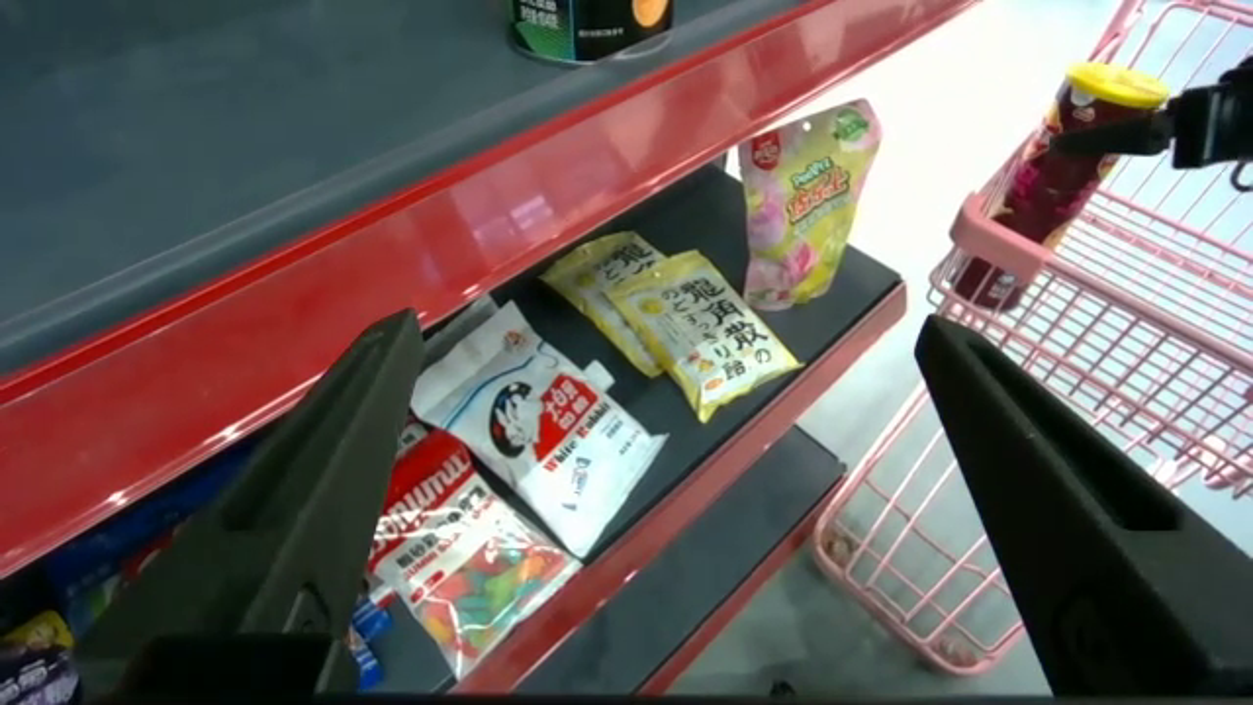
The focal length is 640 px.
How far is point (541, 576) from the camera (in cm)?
52.4
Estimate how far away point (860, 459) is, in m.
1.053
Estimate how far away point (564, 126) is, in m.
0.219
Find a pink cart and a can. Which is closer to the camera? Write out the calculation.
Pink cart: at (897, 559), depth ≈ 99.1 cm
Can: at (562, 30), depth ≈ 22.6 cm
Comparison: 22.6 < 99.1
Closer: can
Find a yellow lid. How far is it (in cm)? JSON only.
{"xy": [1124, 87], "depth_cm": 46.7}
